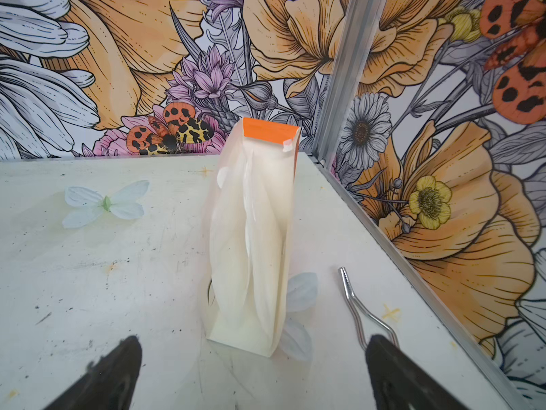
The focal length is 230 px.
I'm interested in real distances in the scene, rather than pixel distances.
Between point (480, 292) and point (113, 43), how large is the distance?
55.1cm

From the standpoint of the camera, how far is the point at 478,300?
0.275 metres

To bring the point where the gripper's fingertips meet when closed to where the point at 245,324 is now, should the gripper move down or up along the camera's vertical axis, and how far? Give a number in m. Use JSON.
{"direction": "down", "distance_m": 0.034}

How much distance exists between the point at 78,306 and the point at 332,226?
28.7 cm

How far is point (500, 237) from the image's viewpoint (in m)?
0.255

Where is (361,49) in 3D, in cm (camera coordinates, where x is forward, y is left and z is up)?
(40.3, -14.3, 23.8)

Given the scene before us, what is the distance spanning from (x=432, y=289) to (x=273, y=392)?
0.879 feet

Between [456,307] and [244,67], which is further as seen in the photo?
[244,67]

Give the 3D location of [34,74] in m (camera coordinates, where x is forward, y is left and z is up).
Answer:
(0.306, 0.337, 0.172)

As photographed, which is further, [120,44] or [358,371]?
[120,44]

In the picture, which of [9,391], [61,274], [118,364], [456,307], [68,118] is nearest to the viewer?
[118,364]

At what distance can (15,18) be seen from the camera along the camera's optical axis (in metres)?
0.273

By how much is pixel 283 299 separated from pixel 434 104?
30.0cm

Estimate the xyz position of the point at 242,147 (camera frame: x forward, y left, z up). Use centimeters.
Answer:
(18.6, 2.5, 4.3)

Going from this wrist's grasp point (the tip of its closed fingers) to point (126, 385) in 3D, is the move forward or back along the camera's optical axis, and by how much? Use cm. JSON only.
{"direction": "back", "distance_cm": 1.7}

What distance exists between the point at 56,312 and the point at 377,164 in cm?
44.7

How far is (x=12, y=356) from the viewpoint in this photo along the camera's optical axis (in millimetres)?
150

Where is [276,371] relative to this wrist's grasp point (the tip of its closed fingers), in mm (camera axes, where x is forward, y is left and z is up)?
(84, -11, -67)

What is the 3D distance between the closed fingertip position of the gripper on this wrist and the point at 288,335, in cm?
12.0

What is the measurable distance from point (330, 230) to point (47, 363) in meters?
0.298

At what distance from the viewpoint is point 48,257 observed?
0.702 ft

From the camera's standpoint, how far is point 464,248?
0.938 ft

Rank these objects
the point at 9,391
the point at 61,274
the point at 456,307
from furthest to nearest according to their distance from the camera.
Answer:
the point at 456,307, the point at 61,274, the point at 9,391

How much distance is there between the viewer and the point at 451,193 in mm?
297

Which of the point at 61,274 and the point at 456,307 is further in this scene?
the point at 456,307

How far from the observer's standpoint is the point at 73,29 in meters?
0.296

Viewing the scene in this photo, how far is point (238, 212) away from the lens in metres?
0.161
